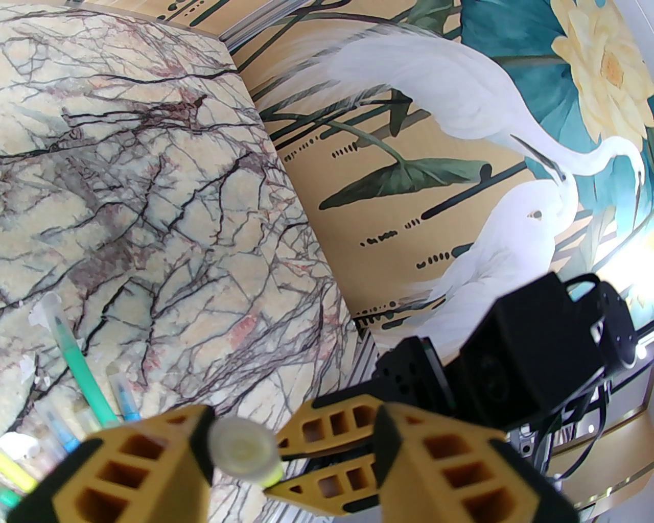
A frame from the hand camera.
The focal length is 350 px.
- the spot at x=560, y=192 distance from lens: 51.0 centimetres
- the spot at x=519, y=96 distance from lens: 49.1 centimetres
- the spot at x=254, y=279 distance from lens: 45.4 centimetres
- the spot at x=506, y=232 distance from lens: 58.1 centimetres
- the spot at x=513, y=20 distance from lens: 43.5 centimetres
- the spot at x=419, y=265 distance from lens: 66.9 centimetres
